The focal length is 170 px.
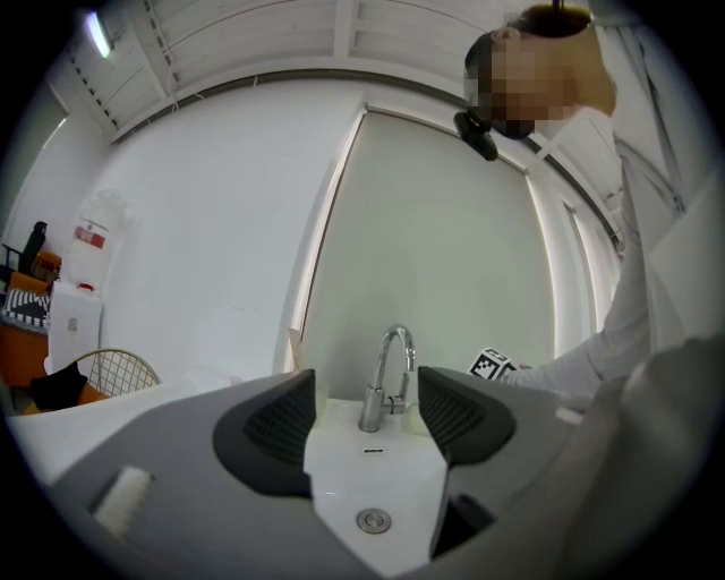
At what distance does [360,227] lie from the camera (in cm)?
66.6

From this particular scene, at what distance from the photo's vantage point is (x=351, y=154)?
0.764m

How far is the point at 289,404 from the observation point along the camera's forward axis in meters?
0.062

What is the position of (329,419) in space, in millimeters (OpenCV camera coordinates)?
(-83, 309, 342)

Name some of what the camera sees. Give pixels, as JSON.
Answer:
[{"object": "faucet", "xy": [385, 380]}, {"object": "drain", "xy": [373, 520]}]

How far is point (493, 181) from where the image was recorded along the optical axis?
3.011ft

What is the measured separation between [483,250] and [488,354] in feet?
2.035

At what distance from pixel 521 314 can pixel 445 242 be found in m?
0.574

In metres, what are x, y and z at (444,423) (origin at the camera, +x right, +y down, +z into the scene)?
(0.037, 0.063, 0.063)

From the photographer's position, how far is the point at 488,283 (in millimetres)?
707

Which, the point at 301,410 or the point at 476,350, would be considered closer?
the point at 301,410

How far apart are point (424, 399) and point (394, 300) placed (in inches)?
21.33

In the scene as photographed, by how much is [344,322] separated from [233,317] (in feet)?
1.114

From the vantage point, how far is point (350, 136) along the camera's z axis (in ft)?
2.591

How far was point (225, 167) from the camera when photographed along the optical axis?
1.620 feet

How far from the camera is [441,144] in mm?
918

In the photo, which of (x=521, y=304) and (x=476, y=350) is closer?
(x=476, y=350)

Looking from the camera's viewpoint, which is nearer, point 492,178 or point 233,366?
point 233,366
